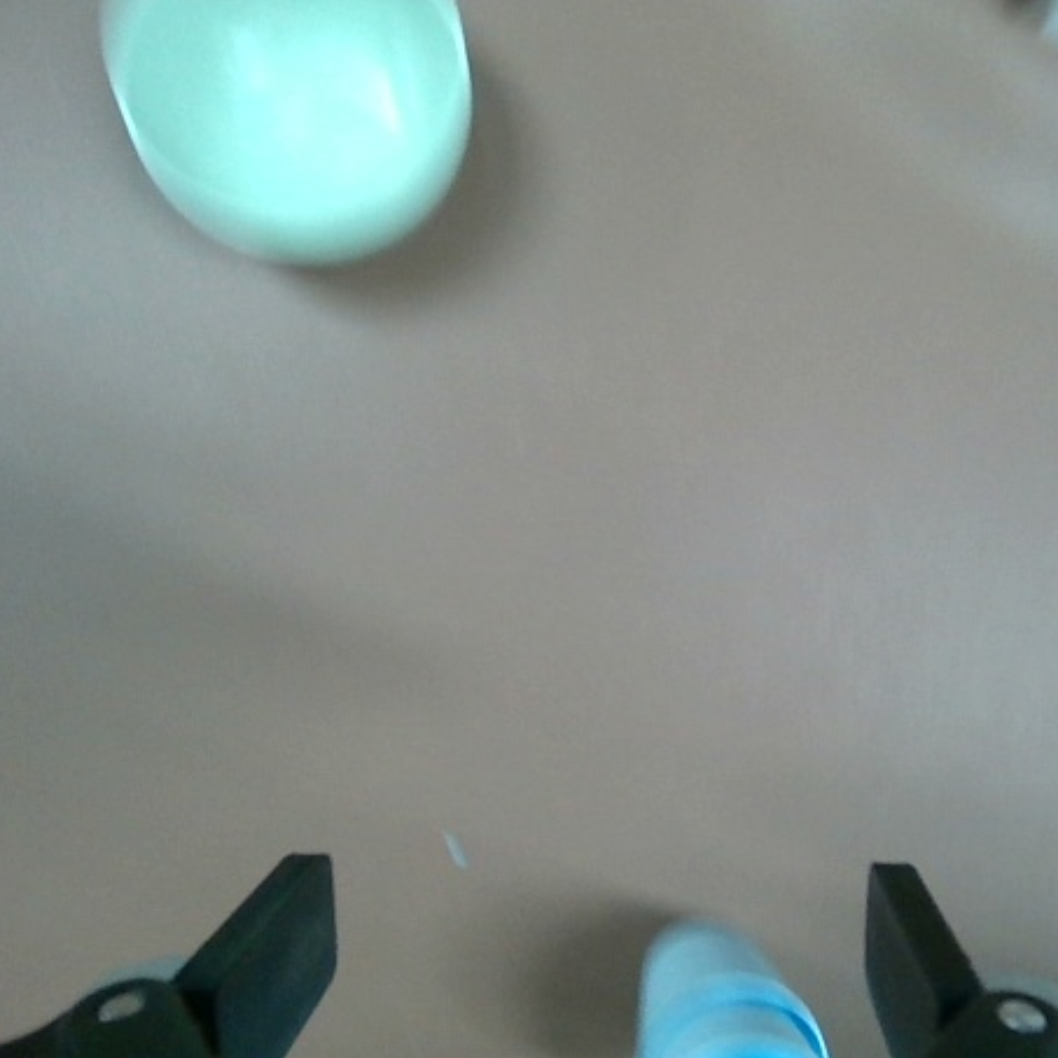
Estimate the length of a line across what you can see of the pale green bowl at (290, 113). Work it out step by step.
Physical span ≈ 13.2 cm
Edges: (127, 131), (470, 131)
Apparent span = 470 - 127 = 343 px
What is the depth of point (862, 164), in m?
0.433
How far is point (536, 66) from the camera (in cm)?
41.5
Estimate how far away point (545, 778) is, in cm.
42.7
